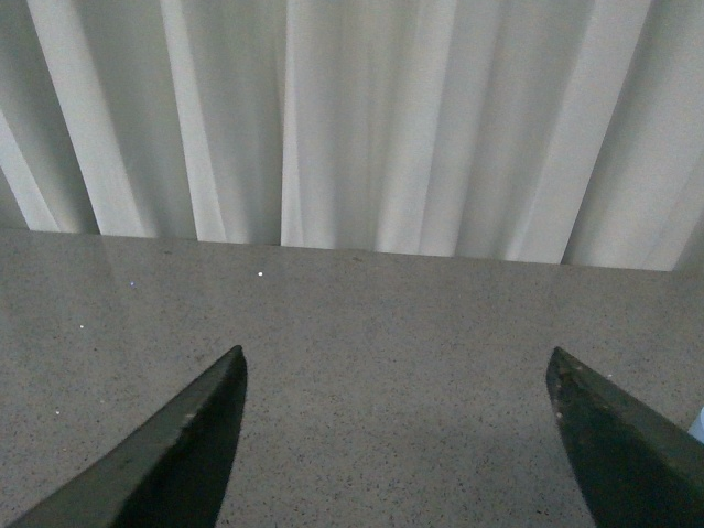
Between the spot at (84, 459) and the spot at (490, 23), the one closer to the camera is the spot at (84, 459).
Seen from the camera, the spot at (44, 116) lies at a depth of 0.624 m.
The estimated depth of the spot at (58, 133) from the camera is 0.644 m.
The spot at (84, 459) and the spot at (490, 23) are 0.602 m apart.
As the crow flies, the spot at (482, 146) to the spot at (488, 448) is 0.386 m.
The range from the camera to the spot at (488, 448) is 0.390 m.
